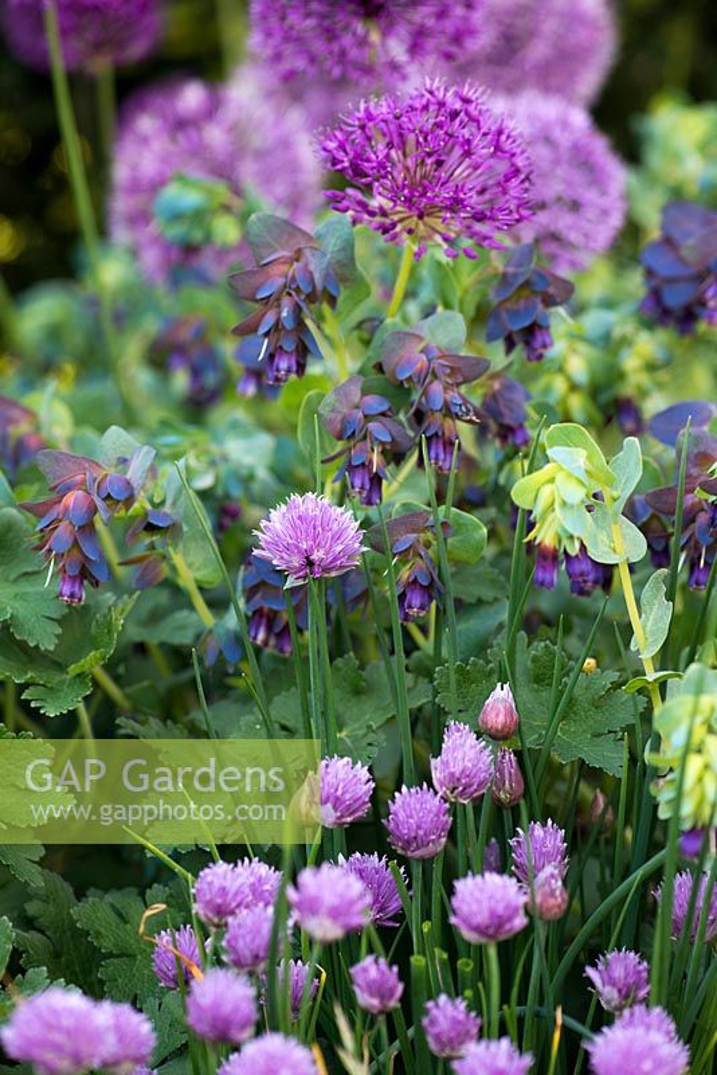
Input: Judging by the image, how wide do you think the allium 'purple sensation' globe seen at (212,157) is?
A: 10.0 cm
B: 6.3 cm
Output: A
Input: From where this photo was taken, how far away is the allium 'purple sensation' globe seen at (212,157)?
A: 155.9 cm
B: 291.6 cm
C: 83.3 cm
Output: C
